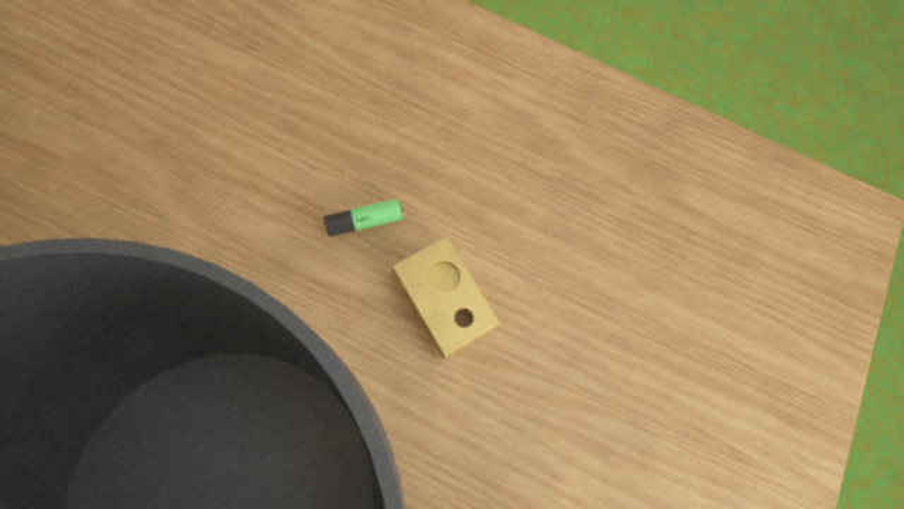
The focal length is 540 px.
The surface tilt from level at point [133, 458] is 0°.
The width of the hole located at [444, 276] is 2 cm.
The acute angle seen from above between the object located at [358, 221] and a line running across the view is 16°.
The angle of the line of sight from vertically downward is 17°.
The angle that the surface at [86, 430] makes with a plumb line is 14°.
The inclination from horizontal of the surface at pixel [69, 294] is 88°.
